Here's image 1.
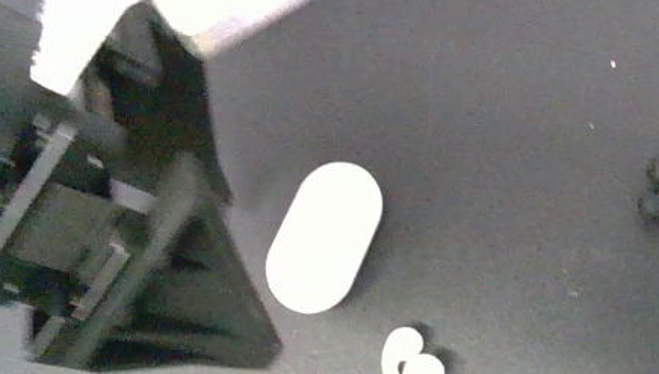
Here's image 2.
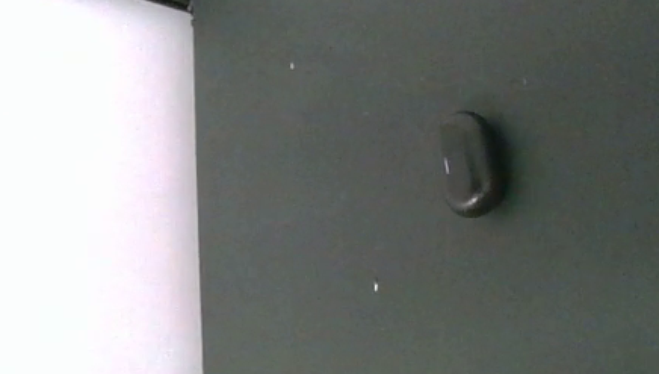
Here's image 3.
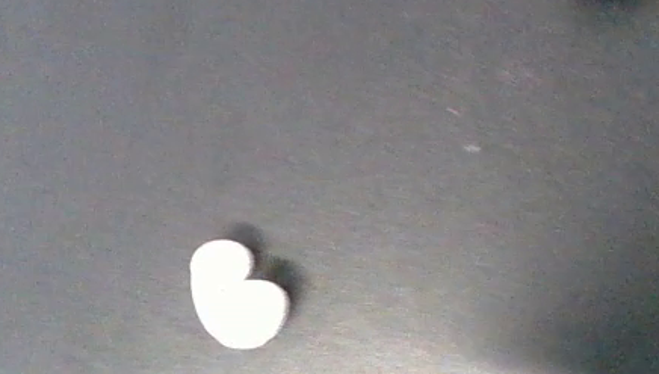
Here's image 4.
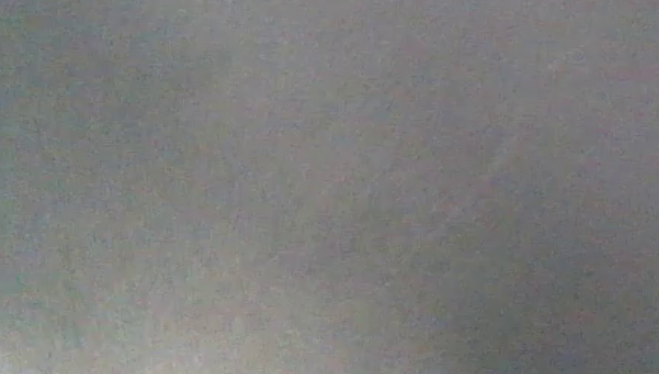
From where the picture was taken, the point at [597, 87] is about 20 centimetres away.
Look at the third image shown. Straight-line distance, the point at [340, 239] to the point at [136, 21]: 9 centimetres.
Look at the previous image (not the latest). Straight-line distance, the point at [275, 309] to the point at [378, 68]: 6 centimetres.
